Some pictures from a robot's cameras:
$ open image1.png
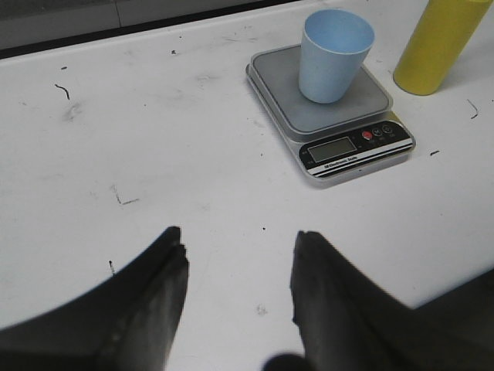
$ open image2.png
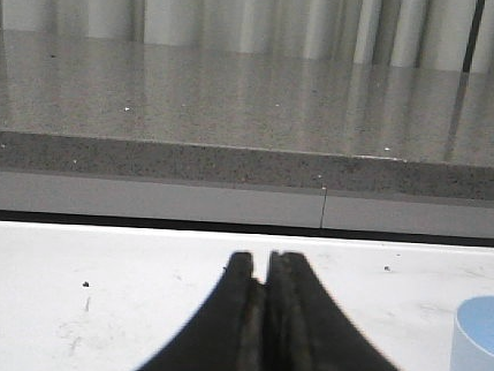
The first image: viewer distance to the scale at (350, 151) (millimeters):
432
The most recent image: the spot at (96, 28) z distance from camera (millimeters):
1118
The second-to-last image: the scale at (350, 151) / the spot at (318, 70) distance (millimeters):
98
